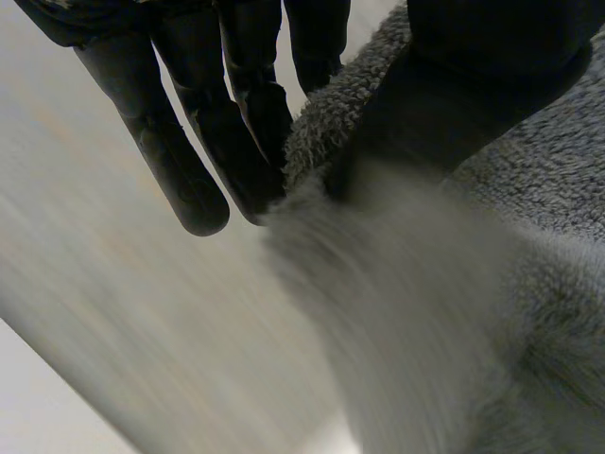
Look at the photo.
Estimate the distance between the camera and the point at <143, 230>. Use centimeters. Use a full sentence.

The point at <143, 230> has a depth from the camera of 51.4 centimeters.

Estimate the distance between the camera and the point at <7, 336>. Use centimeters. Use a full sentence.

The point at <7, 336> has a depth from the camera of 49.3 centimeters.

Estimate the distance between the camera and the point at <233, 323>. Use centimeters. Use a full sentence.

The point at <233, 323> has a depth from the camera of 54.0 centimeters.

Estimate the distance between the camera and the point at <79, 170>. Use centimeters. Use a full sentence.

The point at <79, 170> has a depth from the camera of 49.8 centimeters.

